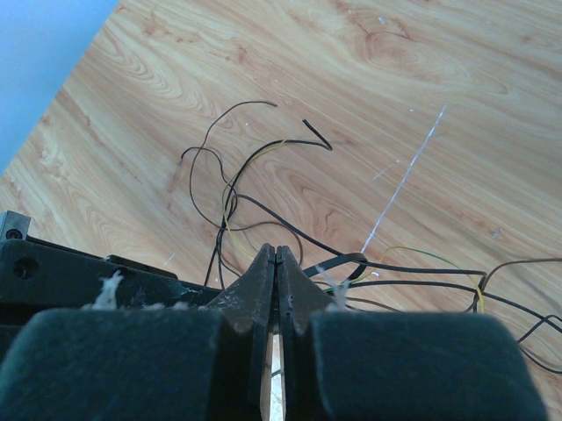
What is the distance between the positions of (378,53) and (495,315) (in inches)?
10.82

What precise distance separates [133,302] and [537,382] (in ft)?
0.969

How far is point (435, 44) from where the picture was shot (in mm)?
338

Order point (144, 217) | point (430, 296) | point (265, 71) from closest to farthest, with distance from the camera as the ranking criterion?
point (430, 296)
point (265, 71)
point (144, 217)

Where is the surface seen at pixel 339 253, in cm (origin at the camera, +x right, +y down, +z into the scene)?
(5.9, 4.4, 33.3)

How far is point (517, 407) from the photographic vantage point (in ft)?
0.093

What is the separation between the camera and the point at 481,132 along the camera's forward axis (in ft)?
1.002

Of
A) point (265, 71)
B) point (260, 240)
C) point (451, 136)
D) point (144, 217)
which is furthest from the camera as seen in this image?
point (144, 217)

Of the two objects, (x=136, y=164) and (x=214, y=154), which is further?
(x=136, y=164)

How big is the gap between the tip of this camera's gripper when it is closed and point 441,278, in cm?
21.1

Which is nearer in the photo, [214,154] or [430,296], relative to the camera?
[430,296]

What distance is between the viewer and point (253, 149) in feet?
1.298

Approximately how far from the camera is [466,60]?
0.323 meters

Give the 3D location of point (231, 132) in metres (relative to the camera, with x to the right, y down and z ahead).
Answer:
(-0.057, -0.091, 0.413)

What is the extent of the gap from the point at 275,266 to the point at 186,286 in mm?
51

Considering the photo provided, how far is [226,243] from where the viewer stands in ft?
1.258

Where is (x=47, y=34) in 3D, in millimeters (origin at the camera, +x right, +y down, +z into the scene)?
(-375, -283, 549)

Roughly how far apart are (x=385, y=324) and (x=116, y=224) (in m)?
0.480

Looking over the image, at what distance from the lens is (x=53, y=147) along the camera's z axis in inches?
21.43

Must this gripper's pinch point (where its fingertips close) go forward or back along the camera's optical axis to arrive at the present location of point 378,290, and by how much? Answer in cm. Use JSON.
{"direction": "forward", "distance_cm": 16.3}

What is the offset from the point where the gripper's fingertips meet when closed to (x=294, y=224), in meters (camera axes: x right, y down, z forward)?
(0.023, -0.002, 0.208)

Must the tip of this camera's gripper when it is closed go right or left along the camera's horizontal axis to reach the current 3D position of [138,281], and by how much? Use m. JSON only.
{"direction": "left", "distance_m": 0.051}

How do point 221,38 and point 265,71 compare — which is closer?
point 265,71

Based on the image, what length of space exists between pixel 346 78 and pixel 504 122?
0.158 metres

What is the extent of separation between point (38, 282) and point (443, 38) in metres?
0.383

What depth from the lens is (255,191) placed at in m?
0.383

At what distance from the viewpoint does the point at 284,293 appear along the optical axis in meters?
0.092
